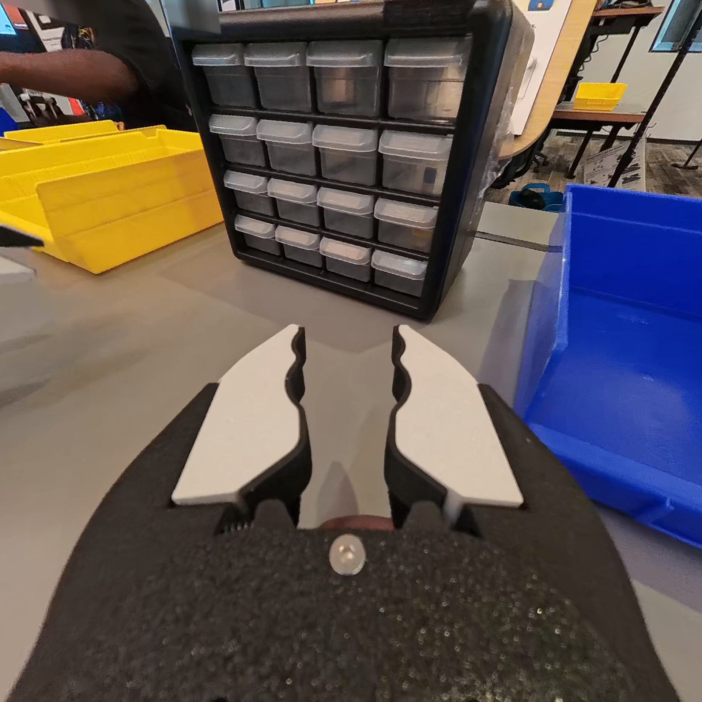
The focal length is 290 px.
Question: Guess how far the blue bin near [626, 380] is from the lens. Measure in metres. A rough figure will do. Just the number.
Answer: 0.25

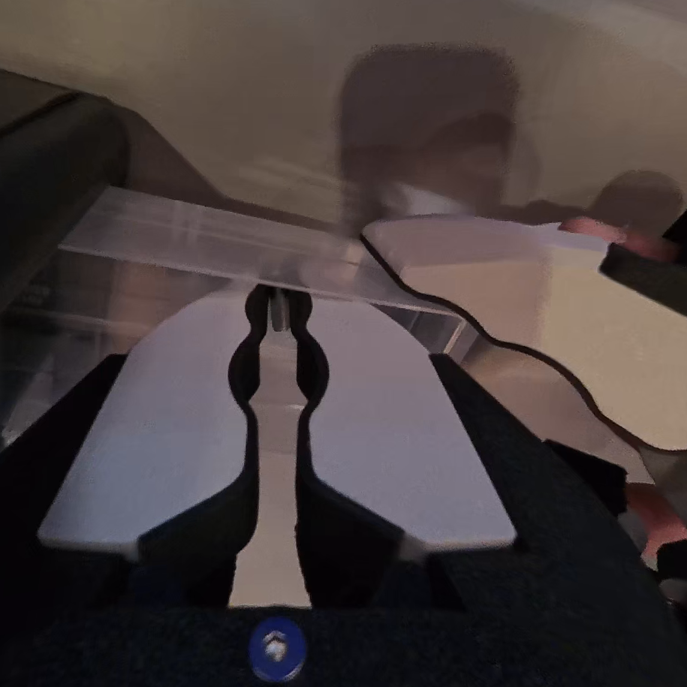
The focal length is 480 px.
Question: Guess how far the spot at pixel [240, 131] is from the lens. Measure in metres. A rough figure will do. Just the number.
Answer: 0.13

